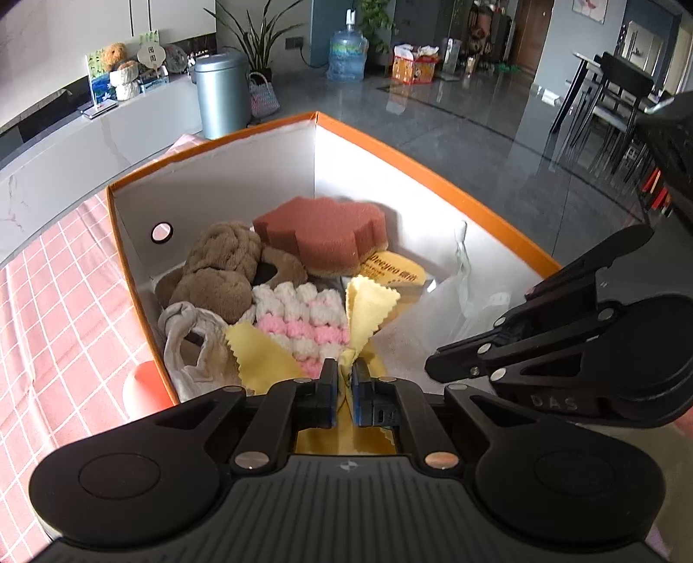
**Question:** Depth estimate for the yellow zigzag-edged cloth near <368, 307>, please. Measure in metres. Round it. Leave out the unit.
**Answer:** 0.16

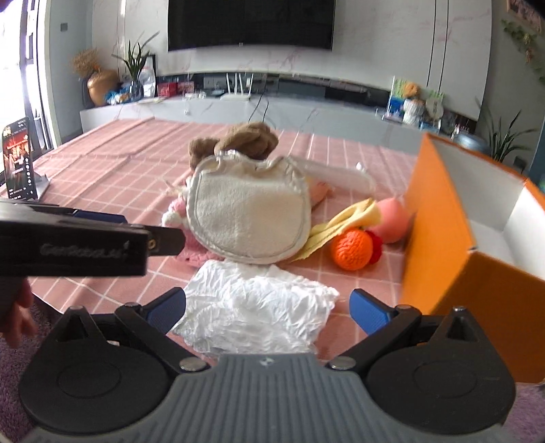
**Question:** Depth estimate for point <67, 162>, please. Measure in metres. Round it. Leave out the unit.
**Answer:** 0.46

